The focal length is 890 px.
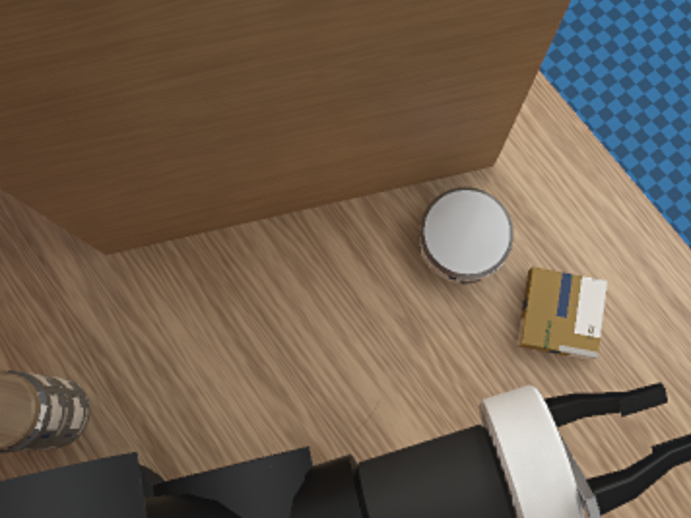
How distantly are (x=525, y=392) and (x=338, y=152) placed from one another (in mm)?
269

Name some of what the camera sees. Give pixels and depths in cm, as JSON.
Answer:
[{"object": "jar", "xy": [24, 412], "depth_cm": 68.0}, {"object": "box", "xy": [561, 313], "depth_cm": 78.7}, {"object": "can", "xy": [464, 235], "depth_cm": 79.2}]

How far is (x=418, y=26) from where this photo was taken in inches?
19.32

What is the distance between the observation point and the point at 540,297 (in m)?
0.790

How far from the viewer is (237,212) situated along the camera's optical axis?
0.793m

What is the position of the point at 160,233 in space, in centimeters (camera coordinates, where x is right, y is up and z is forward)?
(-16.6, 2.3, 80.4)

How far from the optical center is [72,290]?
0.830 m

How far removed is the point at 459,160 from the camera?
788mm

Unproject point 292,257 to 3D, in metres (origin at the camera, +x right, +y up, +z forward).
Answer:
(-0.049, 0.002, 0.829)

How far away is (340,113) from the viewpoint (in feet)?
1.975

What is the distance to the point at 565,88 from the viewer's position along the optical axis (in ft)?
5.561

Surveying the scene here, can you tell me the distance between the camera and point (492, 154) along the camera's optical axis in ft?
2.606
